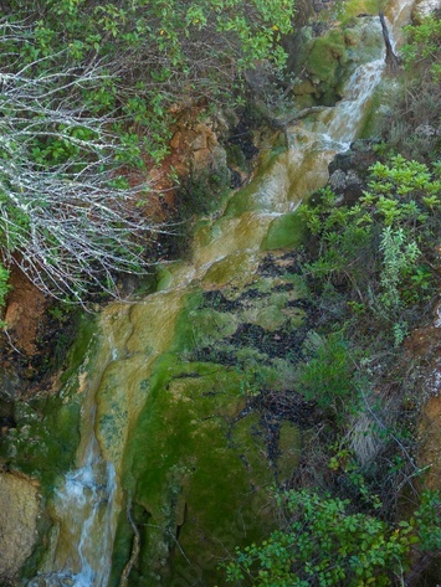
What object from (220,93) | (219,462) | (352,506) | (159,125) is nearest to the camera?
(352,506)

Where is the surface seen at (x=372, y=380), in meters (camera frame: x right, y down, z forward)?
(1.46, 0.86, 6.71)

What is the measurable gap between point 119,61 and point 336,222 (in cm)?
324

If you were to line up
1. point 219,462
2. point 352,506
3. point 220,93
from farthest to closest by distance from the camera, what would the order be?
point 220,93
point 219,462
point 352,506

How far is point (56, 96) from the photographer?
7.65m

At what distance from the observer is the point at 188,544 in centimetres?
717

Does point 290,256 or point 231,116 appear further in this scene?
point 231,116

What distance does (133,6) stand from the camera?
6995 millimetres

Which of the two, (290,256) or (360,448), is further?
(290,256)

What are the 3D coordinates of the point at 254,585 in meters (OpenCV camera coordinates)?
(0.32, 2.86, 6.47)

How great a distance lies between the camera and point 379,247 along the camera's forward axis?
780 cm

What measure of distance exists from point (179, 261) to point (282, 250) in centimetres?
143

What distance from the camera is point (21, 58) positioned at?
23.2 ft

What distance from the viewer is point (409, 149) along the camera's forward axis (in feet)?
29.6

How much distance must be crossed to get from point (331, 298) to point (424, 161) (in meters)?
2.15

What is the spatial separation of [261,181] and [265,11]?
318 centimetres

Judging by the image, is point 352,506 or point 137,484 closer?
point 352,506

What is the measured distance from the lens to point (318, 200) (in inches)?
368

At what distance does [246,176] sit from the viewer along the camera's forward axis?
1081 cm

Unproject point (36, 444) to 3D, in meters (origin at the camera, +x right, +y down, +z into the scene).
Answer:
(-2.21, 1.83, 7.84)

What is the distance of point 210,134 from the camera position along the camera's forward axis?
1048cm

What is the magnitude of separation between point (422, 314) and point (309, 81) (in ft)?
21.1

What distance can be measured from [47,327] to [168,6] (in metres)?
3.96
